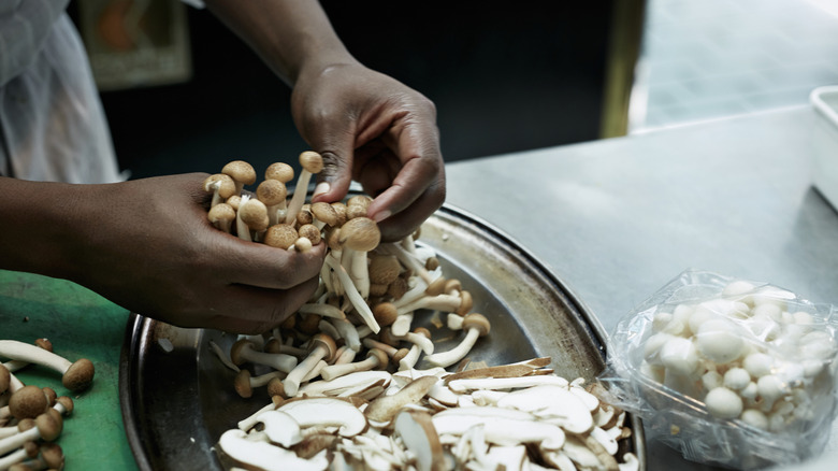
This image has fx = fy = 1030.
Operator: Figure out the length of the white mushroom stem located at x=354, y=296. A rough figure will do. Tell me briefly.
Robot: Probably 6 centimetres.
